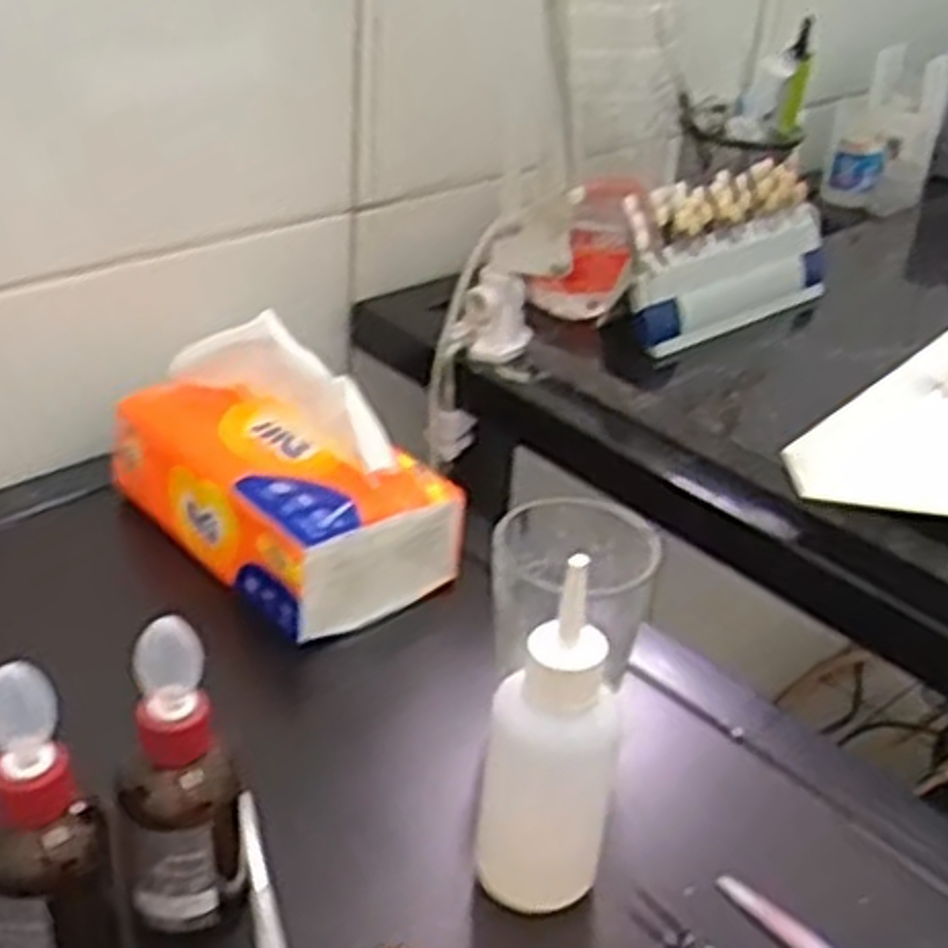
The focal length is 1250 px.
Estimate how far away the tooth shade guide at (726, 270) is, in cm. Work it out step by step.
Endpoints: (626, 298), (820, 222)
Physical size ≈ 12.8 cm
Size in the image = √((820 − 626)² + (298 − 222)²) = 208 px
Distance from the camera = focal length × physical size / size in the image = 1250 × 12.8 / 208 = 76.9 cm
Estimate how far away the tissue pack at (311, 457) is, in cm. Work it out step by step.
Endpoints: (173, 357), (435, 592)
Physical size ≈ 17.7 cm
Size in the image = √((435 − 173)² + (592 − 357)²) = 352 px
Distance from the camera = focal length × physical size / size in the image = 1250 × 17.7 / 352 = 62.9 cm
